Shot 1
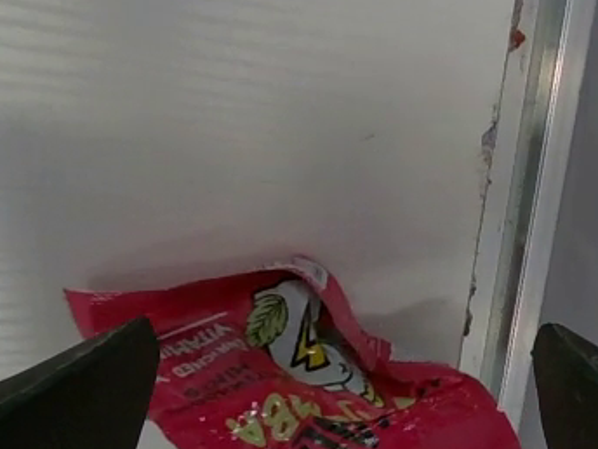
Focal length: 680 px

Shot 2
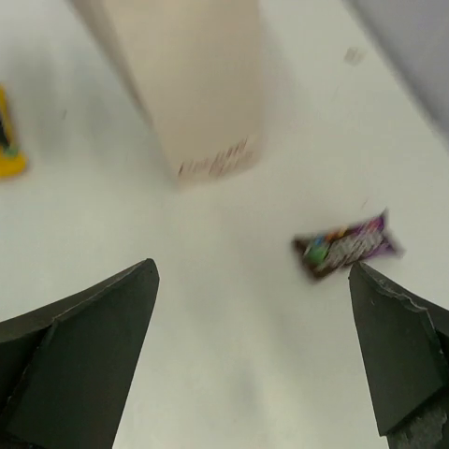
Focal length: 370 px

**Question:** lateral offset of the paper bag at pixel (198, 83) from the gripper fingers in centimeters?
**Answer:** Left 5.6 centimetres.

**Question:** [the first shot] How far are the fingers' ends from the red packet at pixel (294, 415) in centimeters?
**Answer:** 2.5 centimetres.

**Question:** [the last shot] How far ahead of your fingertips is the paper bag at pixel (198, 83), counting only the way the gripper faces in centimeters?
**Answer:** 21.9 centimetres.

